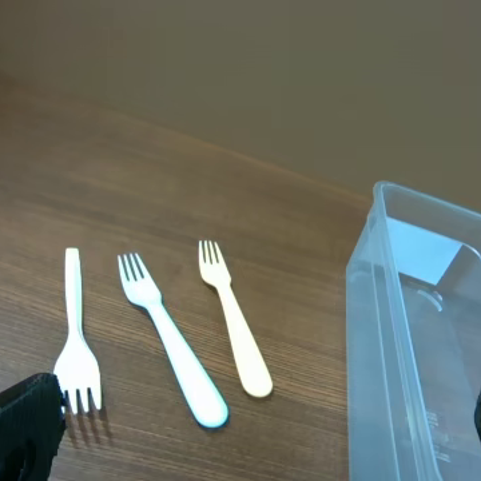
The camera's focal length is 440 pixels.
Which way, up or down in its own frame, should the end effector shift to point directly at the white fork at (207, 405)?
down
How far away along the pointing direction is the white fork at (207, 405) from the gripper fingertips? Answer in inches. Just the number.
5.0
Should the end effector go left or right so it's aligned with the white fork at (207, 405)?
left
